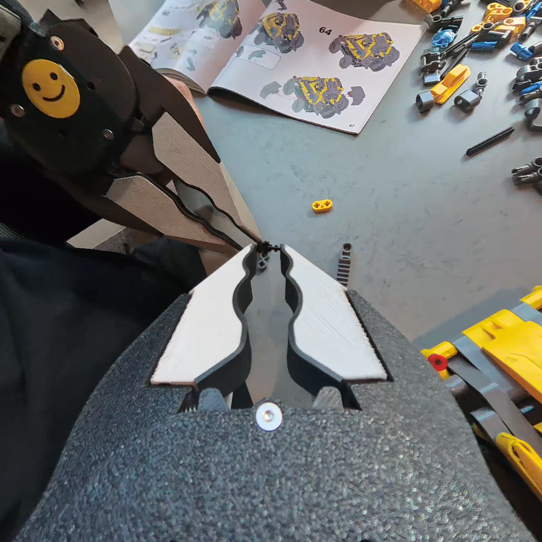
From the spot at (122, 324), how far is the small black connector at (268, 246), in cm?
14.2 centimeters.
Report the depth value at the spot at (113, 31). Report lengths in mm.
1830 millimeters.
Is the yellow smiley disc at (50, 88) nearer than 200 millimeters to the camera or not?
Yes.
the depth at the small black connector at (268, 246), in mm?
147 millimeters.
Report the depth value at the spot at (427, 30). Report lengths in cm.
20.3 centimeters.
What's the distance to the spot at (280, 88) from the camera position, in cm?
22.5 centimeters.
